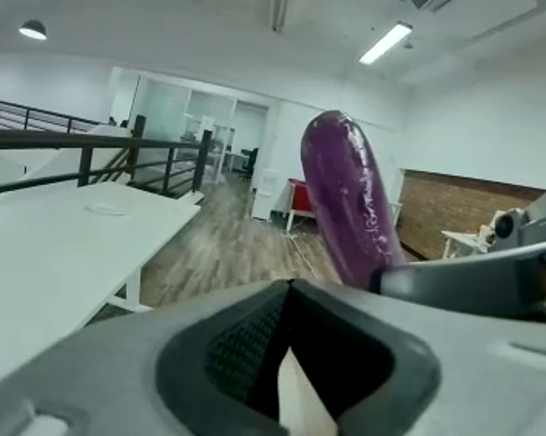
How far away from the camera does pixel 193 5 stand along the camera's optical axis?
3130mm

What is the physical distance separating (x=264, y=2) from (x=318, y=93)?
188.7 centimetres

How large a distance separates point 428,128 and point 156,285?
4572mm

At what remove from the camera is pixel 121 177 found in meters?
4.001

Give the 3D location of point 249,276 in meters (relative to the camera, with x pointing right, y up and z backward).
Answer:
(-0.229, -0.565, -2.260)

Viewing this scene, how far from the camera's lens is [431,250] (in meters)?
3.345

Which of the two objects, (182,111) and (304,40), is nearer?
(304,40)

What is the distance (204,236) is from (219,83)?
9.095 feet

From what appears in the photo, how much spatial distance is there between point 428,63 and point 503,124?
1839 mm

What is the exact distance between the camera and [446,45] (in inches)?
89.80

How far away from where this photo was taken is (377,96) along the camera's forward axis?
3.910 metres

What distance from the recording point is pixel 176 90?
17.017ft

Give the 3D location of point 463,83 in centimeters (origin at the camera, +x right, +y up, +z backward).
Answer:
(300.4, 197.9, -256.4)

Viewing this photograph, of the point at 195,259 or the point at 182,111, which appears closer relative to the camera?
the point at 195,259

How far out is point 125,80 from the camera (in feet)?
15.902

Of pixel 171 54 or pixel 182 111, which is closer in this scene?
pixel 171 54

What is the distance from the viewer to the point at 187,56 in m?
3.512
